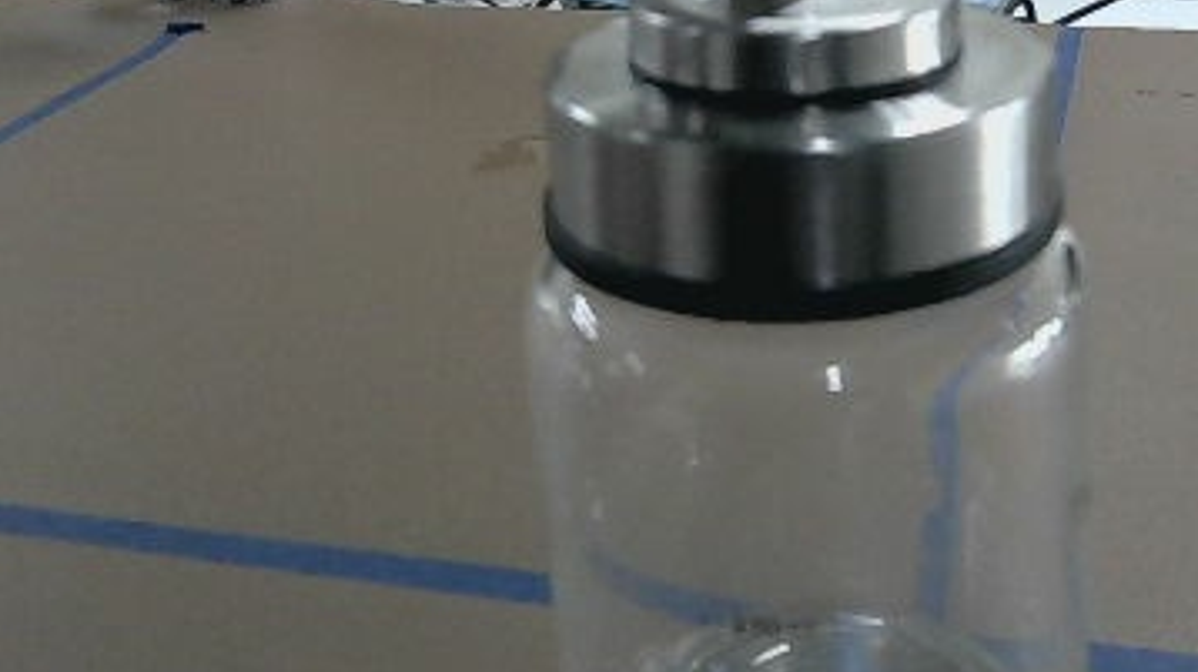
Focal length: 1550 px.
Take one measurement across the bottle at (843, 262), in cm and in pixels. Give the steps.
True size ≈ 5.2 cm
Edge pixels: (545, 268), (1077, 258)
Apparent size = √((1077 − 545)² + (268 − 258)²) = 532 px
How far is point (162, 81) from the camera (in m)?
0.653
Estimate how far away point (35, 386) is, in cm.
42.5
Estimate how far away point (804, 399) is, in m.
0.136
